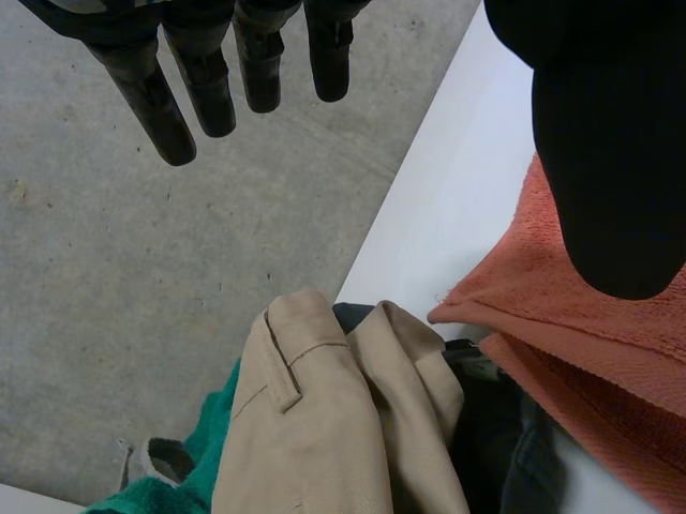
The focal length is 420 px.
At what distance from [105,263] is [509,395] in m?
0.506

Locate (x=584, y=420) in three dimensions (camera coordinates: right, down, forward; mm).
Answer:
(88, 59, 153)

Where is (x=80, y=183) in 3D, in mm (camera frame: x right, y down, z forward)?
(-322, -94, 511)

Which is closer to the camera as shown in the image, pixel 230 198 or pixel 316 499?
pixel 316 499

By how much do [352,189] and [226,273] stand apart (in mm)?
210

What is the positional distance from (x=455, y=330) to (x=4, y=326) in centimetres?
52.8

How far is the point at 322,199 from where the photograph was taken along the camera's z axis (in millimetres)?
590

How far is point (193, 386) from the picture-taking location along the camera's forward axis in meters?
0.559

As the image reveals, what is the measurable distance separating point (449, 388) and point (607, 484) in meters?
0.065

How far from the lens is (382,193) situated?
612 mm

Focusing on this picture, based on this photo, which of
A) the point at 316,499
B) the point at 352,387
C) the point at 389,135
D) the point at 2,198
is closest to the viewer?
the point at 316,499

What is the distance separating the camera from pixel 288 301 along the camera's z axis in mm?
216

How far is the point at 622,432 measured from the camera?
15.2 centimetres

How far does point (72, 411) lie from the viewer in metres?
0.523

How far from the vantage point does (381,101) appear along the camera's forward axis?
23.78 inches

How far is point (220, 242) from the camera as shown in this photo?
55.8 cm

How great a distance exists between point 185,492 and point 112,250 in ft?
1.148

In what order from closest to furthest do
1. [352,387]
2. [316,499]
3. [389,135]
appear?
[316,499] → [352,387] → [389,135]

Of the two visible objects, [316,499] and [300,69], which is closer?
[316,499]

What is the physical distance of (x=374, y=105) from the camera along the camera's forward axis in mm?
602

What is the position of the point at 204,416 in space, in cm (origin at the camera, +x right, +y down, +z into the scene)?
(-13.6, 15.2, 40.8)

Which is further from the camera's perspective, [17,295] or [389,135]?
[389,135]

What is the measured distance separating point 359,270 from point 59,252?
1.224 ft
